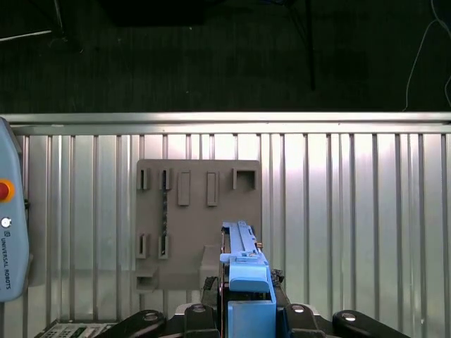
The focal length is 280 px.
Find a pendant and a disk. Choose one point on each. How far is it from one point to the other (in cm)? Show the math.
Pendant: pixel (10, 239), depth ≈ 42.7 cm
Disk: pixel (244, 264), depth ≈ 13.5 cm
Gap across the image ≈ 34.7 cm
Depth gap = 42.7 − 13.5 = 29.2 cm
Distance = √(gap across the image² + depth gap²) = √(34.7² + 29.2²) = 45.4 cm
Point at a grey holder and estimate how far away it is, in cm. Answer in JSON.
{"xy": [198, 211], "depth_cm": 45.7}
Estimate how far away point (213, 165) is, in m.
0.459
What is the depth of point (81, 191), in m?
0.468
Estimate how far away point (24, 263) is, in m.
0.429
